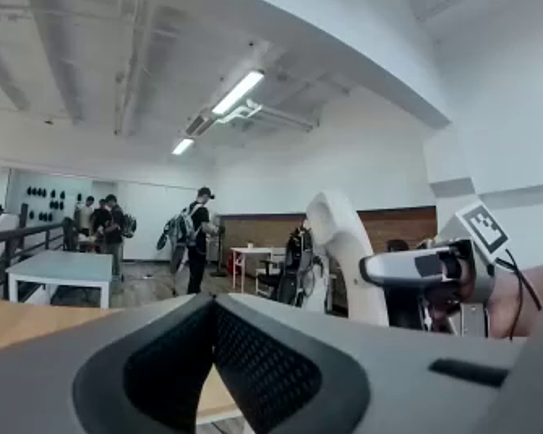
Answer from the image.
[request] From the camera, how far is the surface at (x=266, y=73) in m? Reply in plain English.
[reply] The camera is 2.63 m from the surface at (x=266, y=73).
[request] Give me the depth of the surface at (x=133, y=259). In m, please. Reply in plain English.
[reply] About 5.52 m.
[request] From where this photo was taken, how far away is the surface at (x=261, y=245) in m? Reply in plain English.
[reply] That's 4.99 m.
[request] Could you check which is nearer to the camera, the surface at (x=143, y=127) or the surface at (x=342, y=306)? Reply in plain English.
[reply] the surface at (x=342, y=306)
[request] If I'm looking through this camera, how far away is the surface at (x=318, y=138) in m? Reply in plain English.
[reply] The camera is 3.75 m from the surface at (x=318, y=138).
[request] What depth would a depth sensor at the camera report for the surface at (x=394, y=59) in m? Reply in plain English.
[reply] Looks like 1.42 m.
